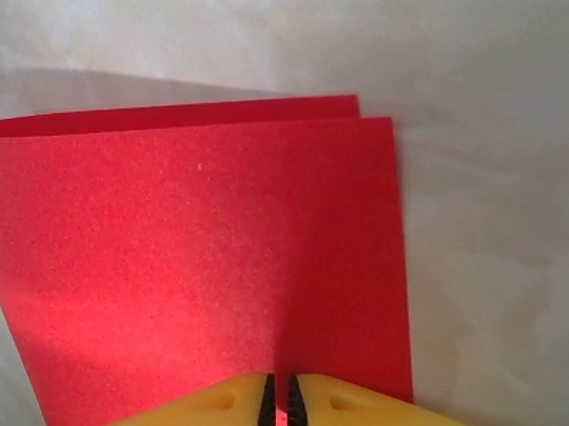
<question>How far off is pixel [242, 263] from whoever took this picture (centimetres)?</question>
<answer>It's 9 centimetres away.</answer>
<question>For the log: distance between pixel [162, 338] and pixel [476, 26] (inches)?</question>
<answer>That's roughly 3 inches.</answer>
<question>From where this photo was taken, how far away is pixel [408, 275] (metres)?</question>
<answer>That's 0.08 metres.</answer>
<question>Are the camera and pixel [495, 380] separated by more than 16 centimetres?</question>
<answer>no</answer>
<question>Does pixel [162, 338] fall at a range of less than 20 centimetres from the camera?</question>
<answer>yes</answer>
